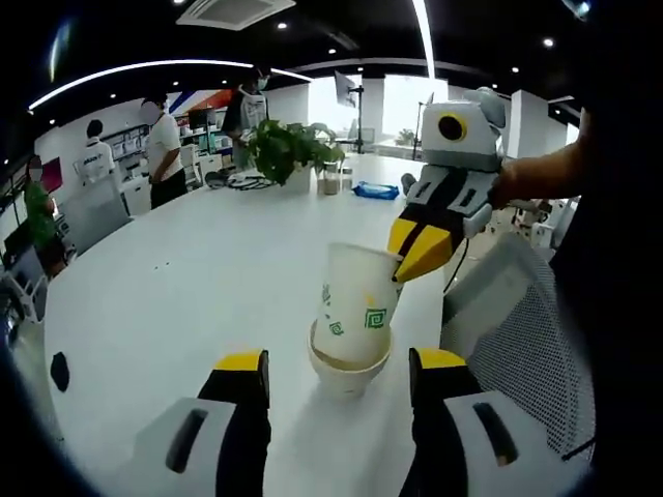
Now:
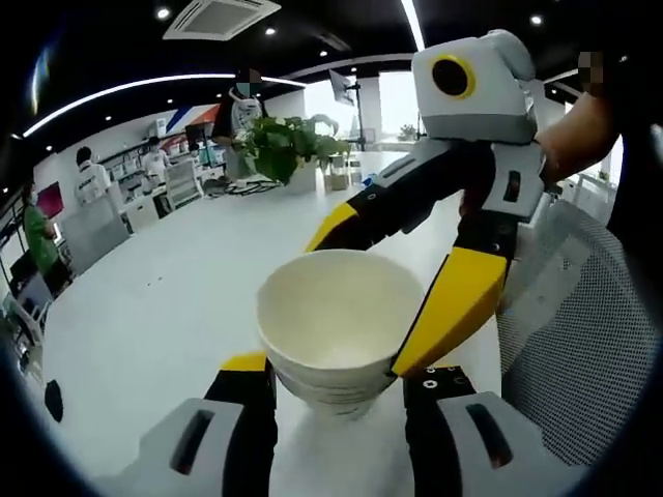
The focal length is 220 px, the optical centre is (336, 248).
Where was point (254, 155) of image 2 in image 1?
[255, 155]
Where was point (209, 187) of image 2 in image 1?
[210, 179]
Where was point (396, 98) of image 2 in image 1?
[399, 102]
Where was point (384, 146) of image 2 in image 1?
[382, 149]
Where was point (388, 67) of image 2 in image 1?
[394, 70]
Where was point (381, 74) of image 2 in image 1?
[387, 76]
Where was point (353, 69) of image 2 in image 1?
[360, 69]
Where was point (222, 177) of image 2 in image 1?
[222, 170]
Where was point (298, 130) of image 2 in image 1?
[298, 138]
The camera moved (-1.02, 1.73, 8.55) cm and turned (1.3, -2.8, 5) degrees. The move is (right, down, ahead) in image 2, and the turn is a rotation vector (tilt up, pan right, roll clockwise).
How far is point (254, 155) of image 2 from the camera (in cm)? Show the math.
In image 1: (255, 155)
Lens distortion: too large to triangulate
Estimated depth ≈ 69.8 cm
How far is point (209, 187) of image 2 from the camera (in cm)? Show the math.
In image 1: (210, 179)
Lens distortion: too large to triangulate
Estimated depth ≈ 90.4 cm
